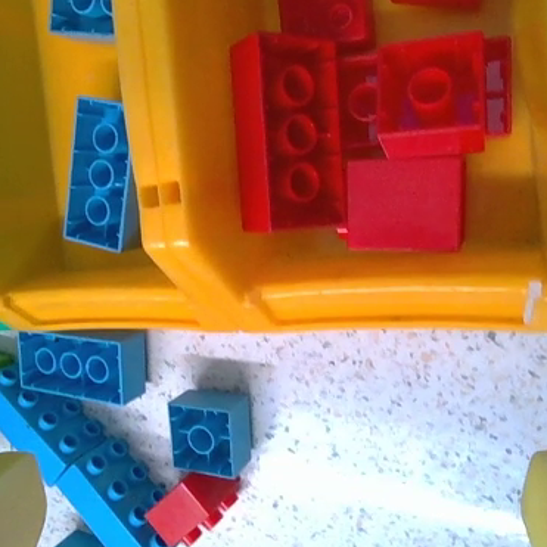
Which is nearer to bumping into the top border of the picture: the blue square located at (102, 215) or the long blue brick located at (50, 428)?

the blue square

In the camera's view, would moving the gripper a little to the right bring it sideways nearer to the blue square?

no

Scanning the photo from top to bottom, which of the blue square or the long blue brick located at (50, 428) would you reach last?

the long blue brick

Which way does the long blue brick located at (50, 428) travel if it's shoved inward, toward the photo's middle, right or left?

right

Between the long blue brick located at (50, 428) and the image centre, which has the smaller pixel x-coordinate, the object or the centre?

the object

